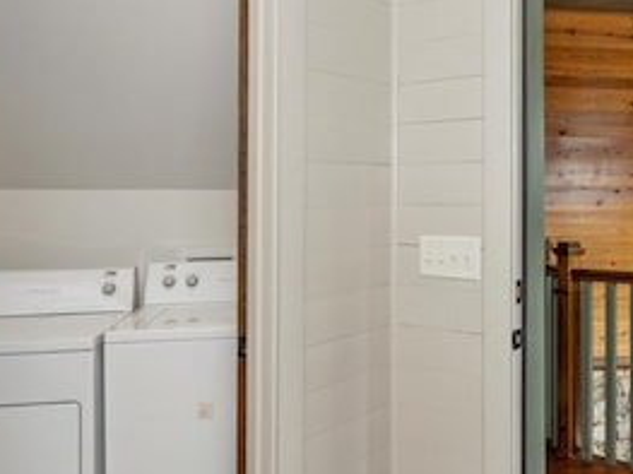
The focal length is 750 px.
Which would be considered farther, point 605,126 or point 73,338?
point 605,126

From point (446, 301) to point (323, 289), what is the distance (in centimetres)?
37

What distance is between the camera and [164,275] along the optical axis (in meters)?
3.08

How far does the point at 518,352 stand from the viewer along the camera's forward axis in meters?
1.97

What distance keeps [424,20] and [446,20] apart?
8 cm

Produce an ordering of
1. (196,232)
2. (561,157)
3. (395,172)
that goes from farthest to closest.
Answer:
(561,157) → (196,232) → (395,172)

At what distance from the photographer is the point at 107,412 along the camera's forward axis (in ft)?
8.12

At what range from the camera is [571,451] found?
3602 mm

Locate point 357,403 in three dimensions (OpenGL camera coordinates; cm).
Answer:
(13, -46, -212)

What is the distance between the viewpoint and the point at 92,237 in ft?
10.7

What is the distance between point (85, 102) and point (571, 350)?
2.45 metres

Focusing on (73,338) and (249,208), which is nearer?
(249,208)

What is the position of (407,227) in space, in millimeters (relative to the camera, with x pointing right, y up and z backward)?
(277, 30, -2190)

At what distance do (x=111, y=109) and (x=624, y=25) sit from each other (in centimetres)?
423

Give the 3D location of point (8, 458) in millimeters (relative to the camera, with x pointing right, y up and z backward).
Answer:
(-855, -626, -2383)

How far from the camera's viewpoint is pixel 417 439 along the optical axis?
2.20 metres

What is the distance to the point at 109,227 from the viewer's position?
3.28m

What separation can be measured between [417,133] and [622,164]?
4022 mm

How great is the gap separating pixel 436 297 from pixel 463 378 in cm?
24

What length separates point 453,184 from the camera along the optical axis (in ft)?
6.78

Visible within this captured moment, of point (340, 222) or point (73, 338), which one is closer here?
point (340, 222)

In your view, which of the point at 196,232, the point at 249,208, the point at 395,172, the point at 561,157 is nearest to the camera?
the point at 249,208

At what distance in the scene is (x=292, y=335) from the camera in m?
1.87
